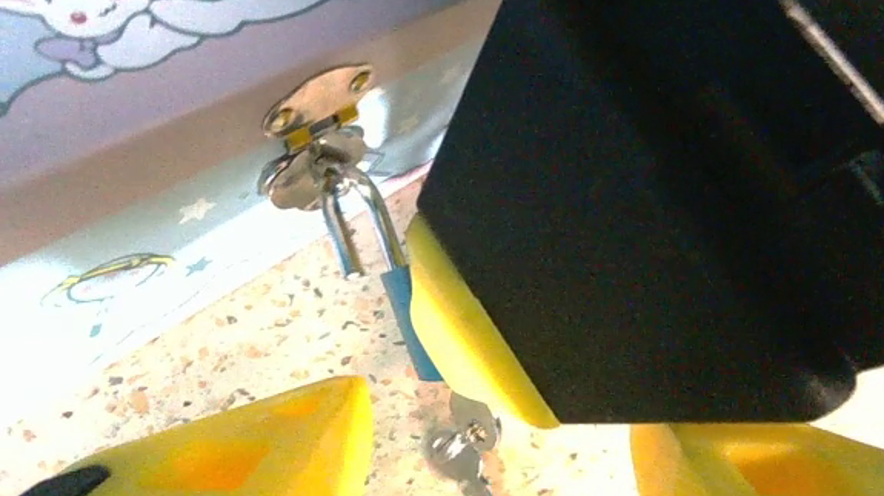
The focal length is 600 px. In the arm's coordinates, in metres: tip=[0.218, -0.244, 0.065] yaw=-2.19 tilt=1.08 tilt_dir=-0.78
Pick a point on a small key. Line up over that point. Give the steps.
Small key: at (452, 455)
Spot straight below the gripper: (500, 409)
Gap right in the picture ~ 0.005 m, ignoring height (the point only appears left of the landing spot because of the viewpoint)
Gap up in the picture ~ 0.002 m
Picture right, in the arm's axes = (cos(yaw), sin(yaw)) = (cos(-2.19), sin(-2.19)) = (-0.580, -0.814)
Picture up, in the arm's axes = (-sin(yaw), cos(yaw)) = (0.814, -0.580)
Move = gap right * picture right + gap up * picture up = 0.005 * (-0.580, -0.814) + 0.002 * (0.814, -0.580) = (-0.001, -0.005) m
Target = tip + move = (0.218, -0.244) + (-0.001, -0.005) = (0.217, -0.249) m
Distance to move = sqrt((-0.001)**2 + (-0.005)**2) = 0.005 m
Lined up already (within 0.02 m)? 0.005 < 0.02, so yes
